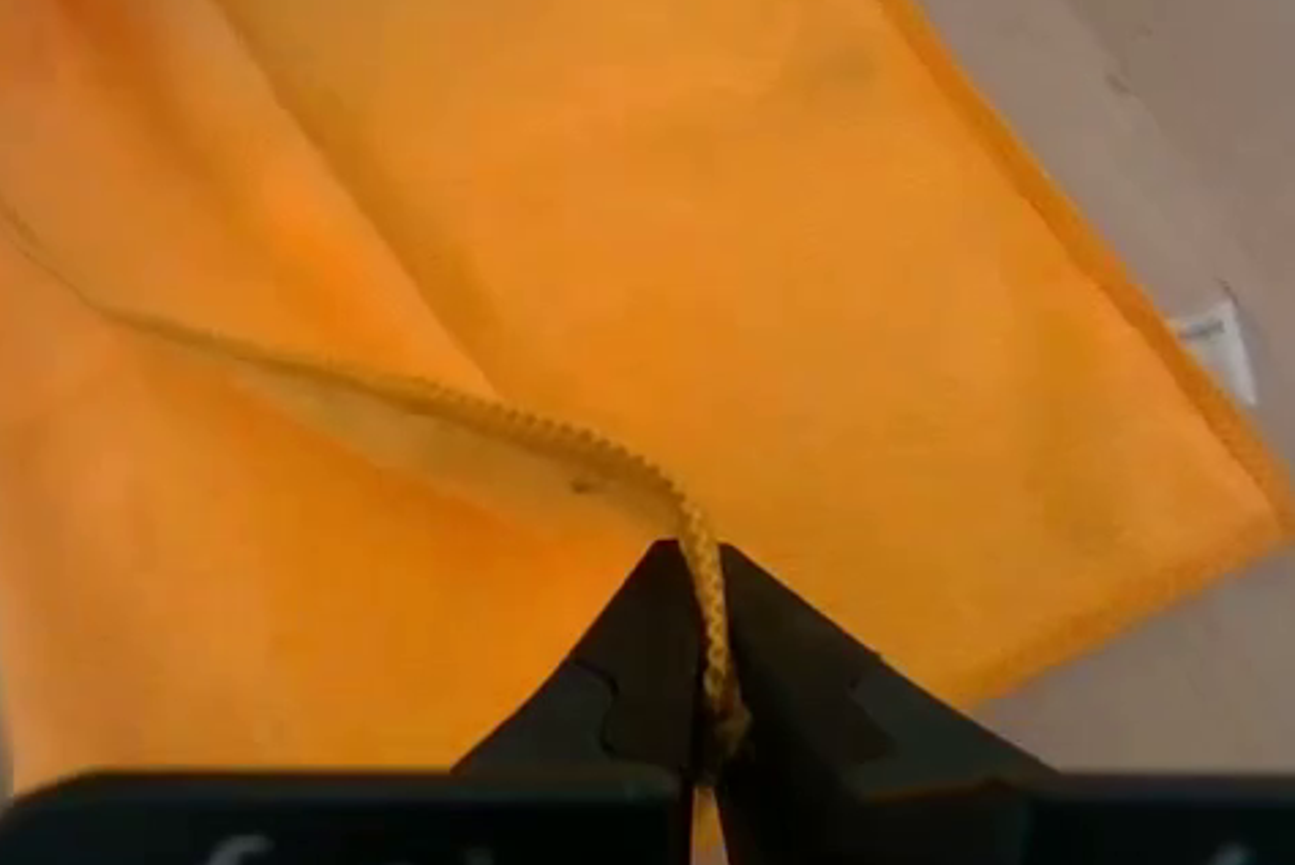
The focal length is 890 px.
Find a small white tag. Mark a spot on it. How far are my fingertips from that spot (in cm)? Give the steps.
Where the fingertips would meet: at (711, 578), depth ≈ 10.9 cm
Small white tag: at (1217, 350), depth ≈ 16.1 cm
Ahead = object depth - fingertip depth = 16.1 - 10.9 = 5.2 cm
Right of the fingertips ≈ 9.7 cm
Down from the fingertips ≈ -3.2 cm
Straight-line distance = √(ahead² + right² + down²) = √(5.2² + 9.7² + (-3.2)²) = 11.5 cm
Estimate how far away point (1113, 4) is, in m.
0.184
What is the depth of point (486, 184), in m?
0.191
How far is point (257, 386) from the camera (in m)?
0.185
